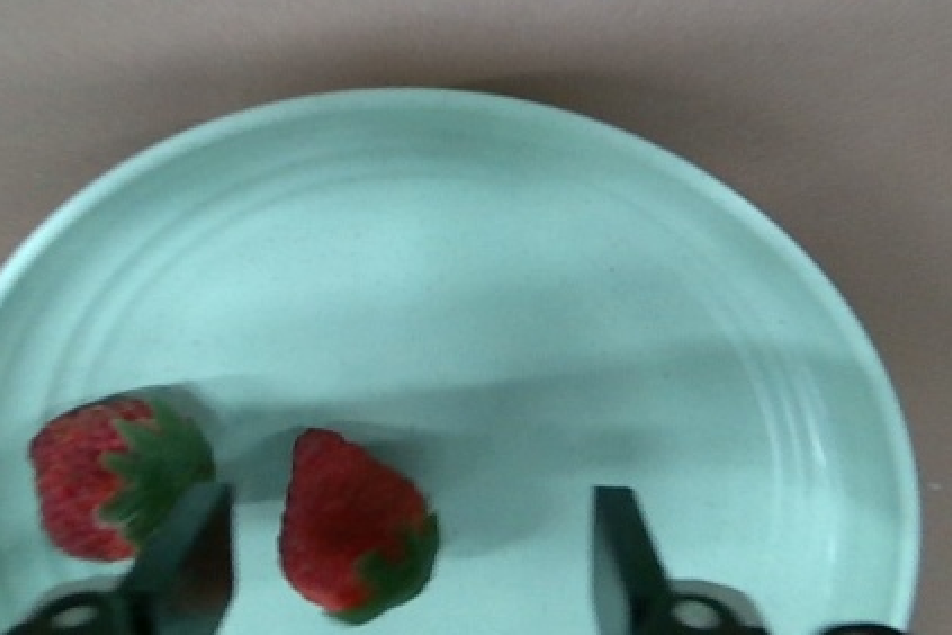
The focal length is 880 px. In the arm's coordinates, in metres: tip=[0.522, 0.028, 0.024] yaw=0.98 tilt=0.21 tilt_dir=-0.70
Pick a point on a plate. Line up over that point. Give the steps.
Plate: at (685, 298)
Going straight down, the gripper lands at: (415, 491)
Gap right in the picture ≈ 0.056 m
Gap up in the picture ≈ 0.034 m
Picture right, in the arm's axes = (cos(yaw), sin(yaw)) = (cos(0.98), sin(0.98)) = (0.557, 0.830)
Picture up, in the arm's axes = (-sin(yaw), cos(yaw)) = (-0.830, 0.557)
Move = gap right × picture right + gap up × picture up = 0.056 × (0.557, 0.830) + 0.034 × (-0.830, 0.557) = (0.003, 0.065) m
Goal = tip + move = (0.522, 0.028) + (0.003, 0.065) = (0.525, 0.093) m
Length of the move = √(0.003² + 0.065²) = 0.065 m
Lined up before the move (within 0.02 m)? 0.065 ≥ 0.02, so no
